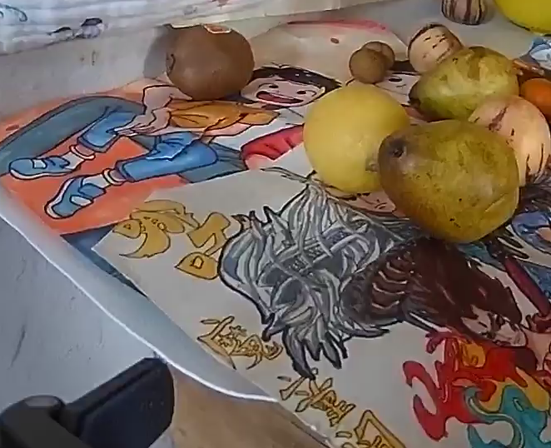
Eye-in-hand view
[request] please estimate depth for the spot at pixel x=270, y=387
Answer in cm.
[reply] 18 cm
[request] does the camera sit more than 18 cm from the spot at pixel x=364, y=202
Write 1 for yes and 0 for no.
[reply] 1
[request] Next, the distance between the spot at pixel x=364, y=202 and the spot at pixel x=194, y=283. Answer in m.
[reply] 0.11 m
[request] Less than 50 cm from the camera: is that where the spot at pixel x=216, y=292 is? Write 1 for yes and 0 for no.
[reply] 1
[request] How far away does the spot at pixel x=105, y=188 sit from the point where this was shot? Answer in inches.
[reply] 12 in
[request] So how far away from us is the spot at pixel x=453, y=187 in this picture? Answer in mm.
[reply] 249 mm
